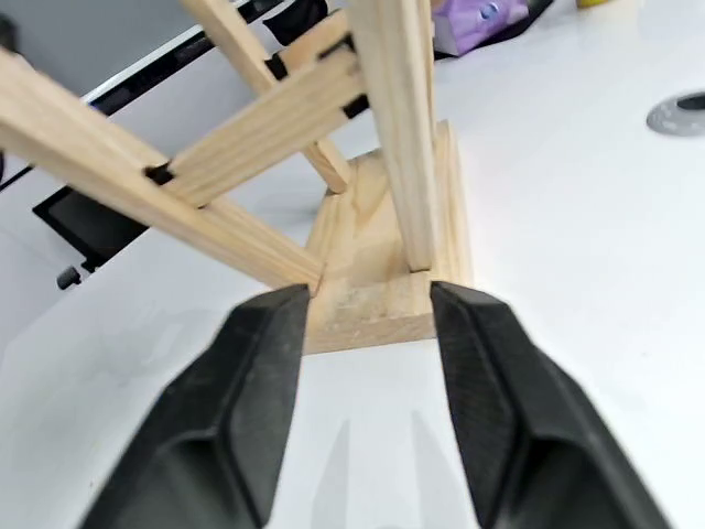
Which is farther from the spot the photo was taken from, the surface at column 182, row 172 or the surface at column 449, row 291?
the surface at column 182, row 172
Which is farther from the spot the photo was taken from, the surface at column 468, row 457 or the surface at column 690, row 440?
the surface at column 690, row 440
Which is farther from the spot the photo was taken from, the surface at column 605, row 370 or the surface at column 333, row 190?
the surface at column 333, row 190
